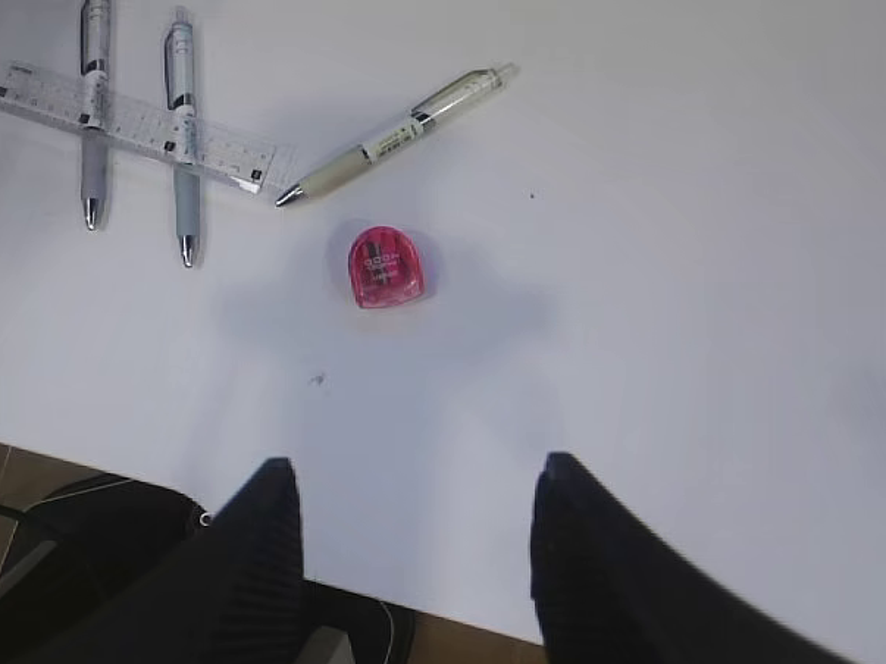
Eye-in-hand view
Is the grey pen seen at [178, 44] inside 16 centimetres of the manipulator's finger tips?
No.
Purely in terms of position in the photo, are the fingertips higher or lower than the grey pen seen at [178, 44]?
Lower.
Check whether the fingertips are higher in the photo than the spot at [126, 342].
No.
